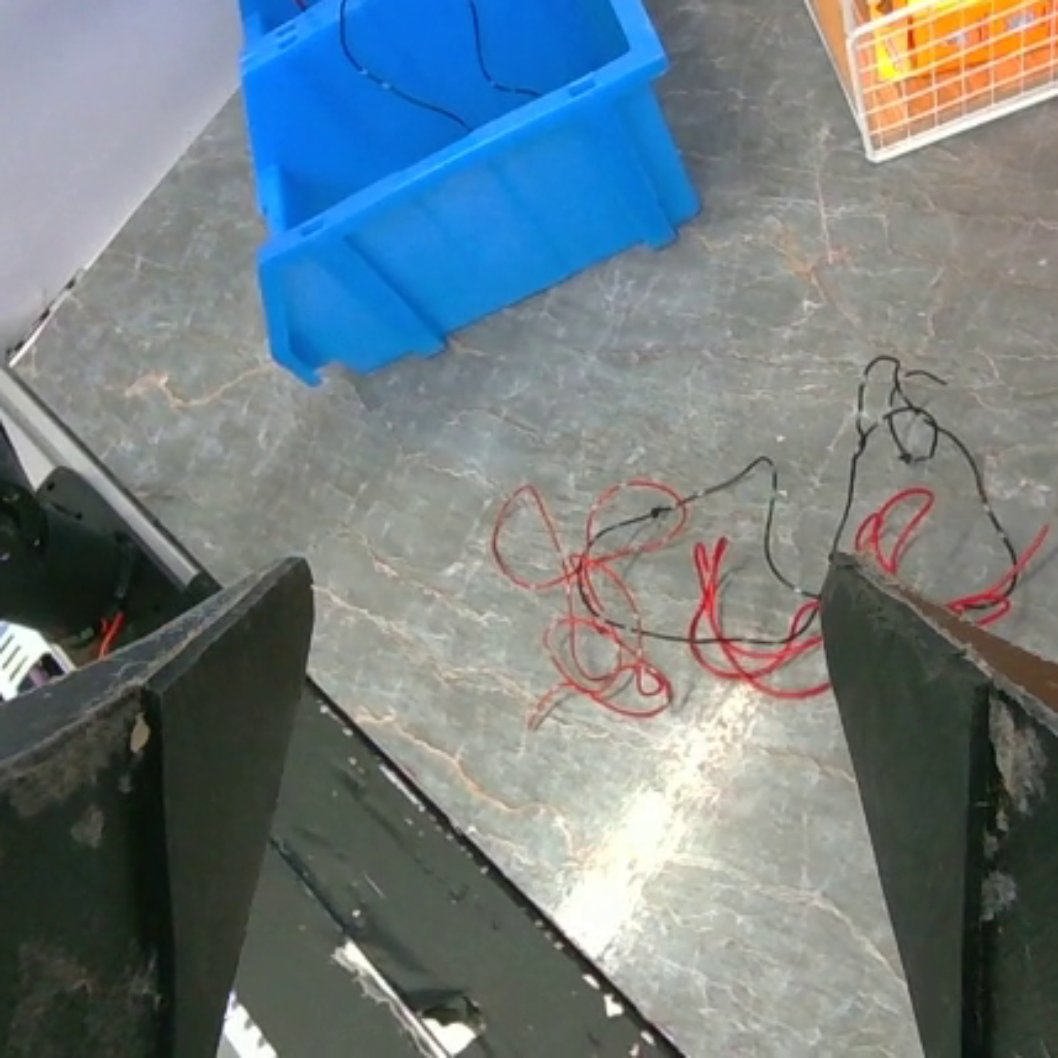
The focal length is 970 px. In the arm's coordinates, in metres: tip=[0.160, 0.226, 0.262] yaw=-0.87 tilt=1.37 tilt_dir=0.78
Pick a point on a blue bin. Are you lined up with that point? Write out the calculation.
Blue bin: at (415, 225)
Going straight down, the gripper lands at: (834, 798)
Gap right in the image: about -0.142 m
Gap up in the image: about 0.252 m
Image right, in the arm's axes = (cos(yaw), sin(yaw)) = (cos(-0.87), sin(-0.87)) = (0.645, -0.764)
Image up, in the arm's axes = (-sin(yaw), cos(yaw)) = (0.764, 0.645)
Move = gap right * image right + gap up * image up = -0.142 * (0.645, -0.764) + 0.252 * (0.764, 0.645) = (0.101, 0.271) m
Target = tip + move = (0.160, 0.226) + (0.101, 0.271) = (0.261, 0.497) m
Length of the move = sqrt(0.101^2 + 0.271^2) = 0.289 m
Lined up (within 0.02 m)? 0.289 >= 0.02, so no
